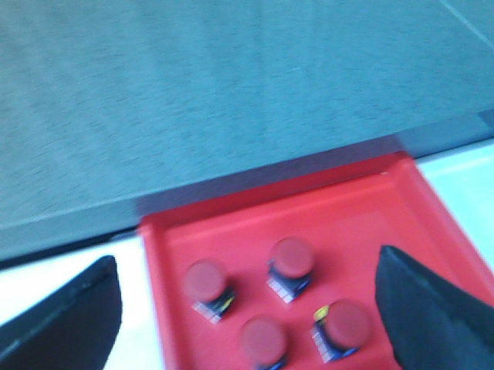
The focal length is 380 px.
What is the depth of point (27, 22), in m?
0.519
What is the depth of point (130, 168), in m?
0.379
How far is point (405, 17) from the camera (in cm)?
50.6
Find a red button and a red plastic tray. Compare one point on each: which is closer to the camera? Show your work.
Red button: at (204, 281), depth ≈ 33.1 cm
Red plastic tray: at (350, 210), depth ≈ 44.9 cm
Depths: 33.1 < 44.9
Answer: red button
